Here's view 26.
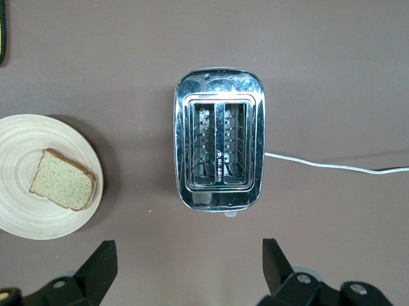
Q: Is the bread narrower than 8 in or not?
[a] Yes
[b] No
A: [a] Yes
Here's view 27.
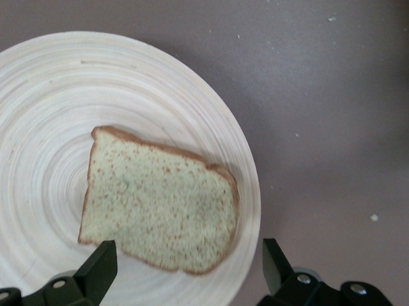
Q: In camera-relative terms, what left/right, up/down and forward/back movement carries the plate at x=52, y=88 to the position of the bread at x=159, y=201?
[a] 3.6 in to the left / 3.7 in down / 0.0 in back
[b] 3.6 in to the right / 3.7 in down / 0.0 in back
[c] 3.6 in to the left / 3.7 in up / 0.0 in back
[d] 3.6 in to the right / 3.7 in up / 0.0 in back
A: [b] 3.6 in to the right / 3.7 in down / 0.0 in back
